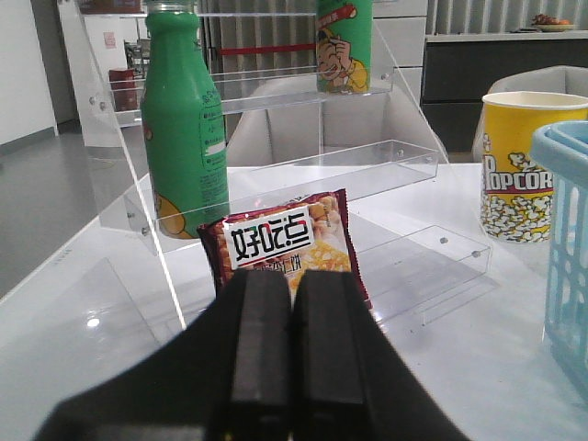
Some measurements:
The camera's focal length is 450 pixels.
How do the spot at pixel (189, 353) and the spot at pixel (299, 141) compare, which is closer to the camera? The spot at pixel (189, 353).
How do the spot at pixel (66, 358) and the spot at pixel (537, 79) compare, which is closer to the camera? The spot at pixel (66, 358).
How do the spot at pixel (413, 111) and the spot at pixel (166, 334) compare, which is closer to the camera? The spot at pixel (166, 334).
What's the z-distance of the spot at pixel (237, 325) from the camera? A rough figure will do. ~0.09 m.
Could you work out the distance between the spot at pixel (189, 353) and the spot at pixel (413, 111)? A rough figure will do. ~1.02 m.
How far apart, point to point, are the spot at pixel (66, 358) and the spot at pixel (537, 79)? A rough figure will do. ~1.12 m.
